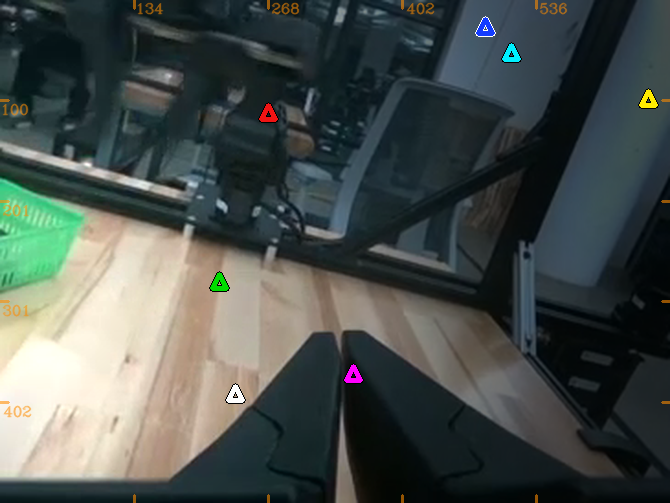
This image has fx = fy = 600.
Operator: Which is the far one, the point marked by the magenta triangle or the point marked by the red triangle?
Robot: the point marked by the red triangle
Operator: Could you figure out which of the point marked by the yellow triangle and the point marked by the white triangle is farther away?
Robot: the point marked by the yellow triangle
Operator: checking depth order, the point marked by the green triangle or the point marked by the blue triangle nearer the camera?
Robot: the point marked by the green triangle
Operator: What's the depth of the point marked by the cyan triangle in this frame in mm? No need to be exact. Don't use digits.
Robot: three thousand six hundred thirty-two millimetres
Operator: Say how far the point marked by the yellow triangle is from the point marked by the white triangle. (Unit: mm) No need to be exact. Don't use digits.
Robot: three thousand eight hundred twenty-six millimetres
